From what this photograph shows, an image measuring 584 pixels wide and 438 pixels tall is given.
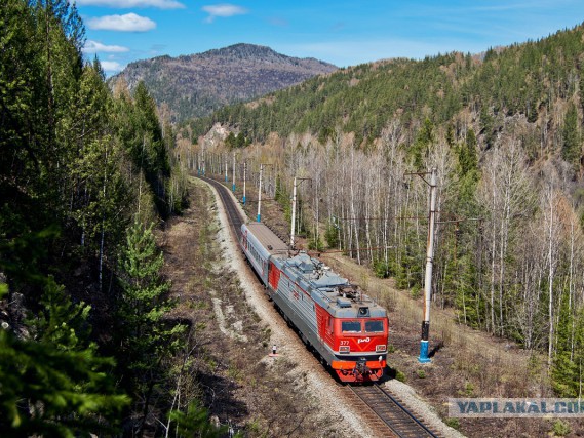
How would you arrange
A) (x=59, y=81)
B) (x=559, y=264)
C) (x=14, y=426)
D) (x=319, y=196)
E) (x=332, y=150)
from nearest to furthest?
(x=14, y=426)
(x=59, y=81)
(x=559, y=264)
(x=319, y=196)
(x=332, y=150)

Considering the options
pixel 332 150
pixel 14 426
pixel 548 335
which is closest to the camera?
pixel 14 426

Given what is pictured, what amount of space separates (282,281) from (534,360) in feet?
39.3

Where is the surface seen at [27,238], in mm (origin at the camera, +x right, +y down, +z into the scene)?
(-1978, 146, 3756)

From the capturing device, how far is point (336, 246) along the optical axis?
53.5m

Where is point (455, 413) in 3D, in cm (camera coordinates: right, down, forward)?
(538, 642, 1649)

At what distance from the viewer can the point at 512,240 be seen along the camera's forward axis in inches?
1305

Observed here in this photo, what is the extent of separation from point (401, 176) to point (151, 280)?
35361 millimetres

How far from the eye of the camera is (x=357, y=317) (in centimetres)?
1828

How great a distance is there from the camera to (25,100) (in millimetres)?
17627

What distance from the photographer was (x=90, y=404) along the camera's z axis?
3.15 meters

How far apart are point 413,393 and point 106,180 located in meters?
17.4

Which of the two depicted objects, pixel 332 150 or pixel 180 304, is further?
pixel 332 150

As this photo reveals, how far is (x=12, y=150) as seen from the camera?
1774 centimetres

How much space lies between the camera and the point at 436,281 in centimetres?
3941

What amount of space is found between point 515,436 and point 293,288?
36.9 ft

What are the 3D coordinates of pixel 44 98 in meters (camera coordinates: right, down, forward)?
(-9.87, -4.79, 20.07)

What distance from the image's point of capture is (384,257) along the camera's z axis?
4514cm

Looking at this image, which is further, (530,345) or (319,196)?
(319,196)

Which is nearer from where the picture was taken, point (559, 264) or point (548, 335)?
point (548, 335)

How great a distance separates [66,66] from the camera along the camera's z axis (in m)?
23.5

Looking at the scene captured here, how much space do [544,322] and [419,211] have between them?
15003 millimetres

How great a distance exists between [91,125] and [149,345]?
1115cm
